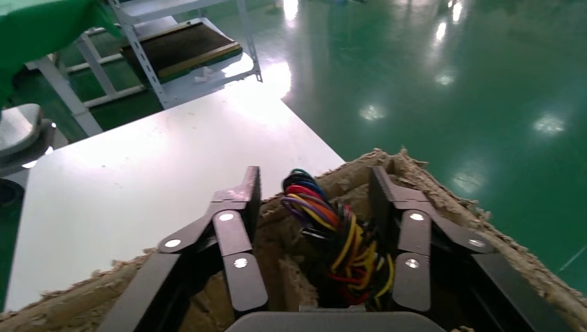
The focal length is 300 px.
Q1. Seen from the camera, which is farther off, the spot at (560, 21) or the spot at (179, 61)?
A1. The spot at (560, 21).

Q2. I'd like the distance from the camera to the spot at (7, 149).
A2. About 1.35 m.

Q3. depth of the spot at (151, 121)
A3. About 0.76 m.

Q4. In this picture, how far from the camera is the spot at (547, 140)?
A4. About 1.53 m.

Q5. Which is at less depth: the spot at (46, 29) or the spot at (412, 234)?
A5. The spot at (412, 234).

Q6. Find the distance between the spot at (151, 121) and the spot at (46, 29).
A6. About 0.57 m.

